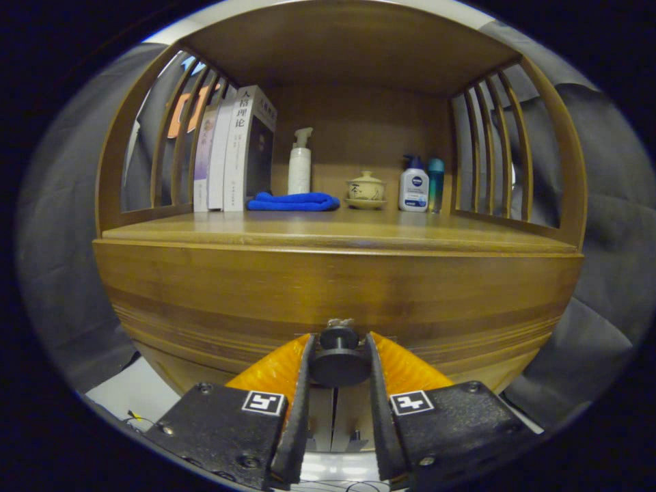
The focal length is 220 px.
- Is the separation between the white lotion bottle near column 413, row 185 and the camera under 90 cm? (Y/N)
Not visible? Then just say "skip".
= Y
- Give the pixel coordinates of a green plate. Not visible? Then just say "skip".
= skip
